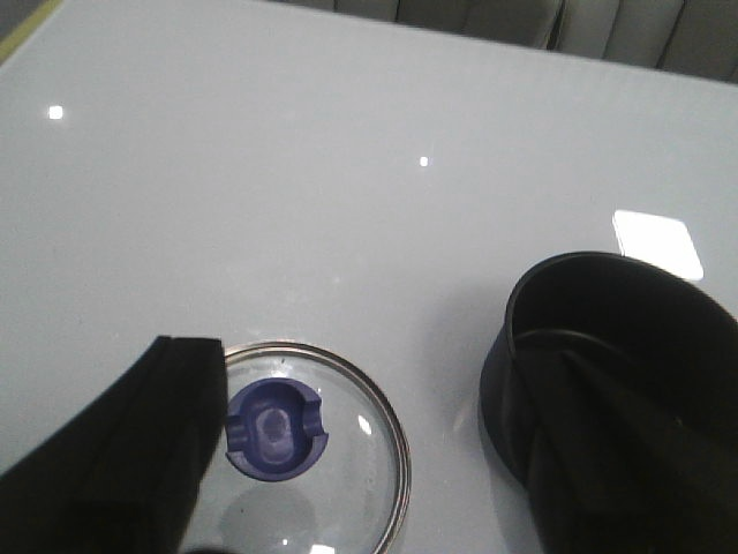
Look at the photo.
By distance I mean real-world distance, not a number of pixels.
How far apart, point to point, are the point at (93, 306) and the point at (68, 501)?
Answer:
About 39.7 centimeters
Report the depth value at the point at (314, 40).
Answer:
About 75.3 centimeters
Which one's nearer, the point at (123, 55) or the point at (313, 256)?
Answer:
The point at (313, 256)
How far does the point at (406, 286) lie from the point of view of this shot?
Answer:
About 48.6 centimeters
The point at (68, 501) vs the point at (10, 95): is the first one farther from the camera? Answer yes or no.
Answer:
No
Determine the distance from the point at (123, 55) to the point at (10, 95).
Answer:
About 13.2 centimeters
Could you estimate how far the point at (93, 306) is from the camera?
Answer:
About 42.8 centimeters
